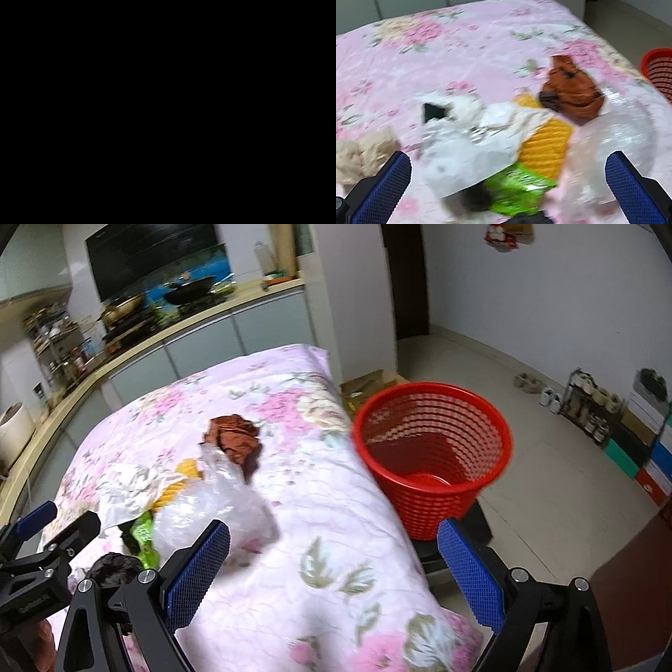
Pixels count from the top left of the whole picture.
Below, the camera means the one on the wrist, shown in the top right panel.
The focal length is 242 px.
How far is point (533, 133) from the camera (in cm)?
21.4
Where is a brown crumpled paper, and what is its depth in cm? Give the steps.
Position in the image: (571, 92)
Edges: (547, 76), (602, 106)
Size in pixels = sqrt((602 - 547)^2 + (106 - 76)^2) = 63 px
True size: about 7.1 cm
Depth = focal length * true size / size in pixels = 242 * 7.1 / 63 = 27.3 cm
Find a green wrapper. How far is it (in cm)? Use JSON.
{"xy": [516, 186], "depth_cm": 18.0}
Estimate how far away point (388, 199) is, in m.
0.08
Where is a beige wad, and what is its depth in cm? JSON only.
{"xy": [360, 154], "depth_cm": 20.6}
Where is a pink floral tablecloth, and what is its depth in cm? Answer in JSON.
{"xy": [398, 71], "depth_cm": 35.9}
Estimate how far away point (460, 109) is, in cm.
21.4
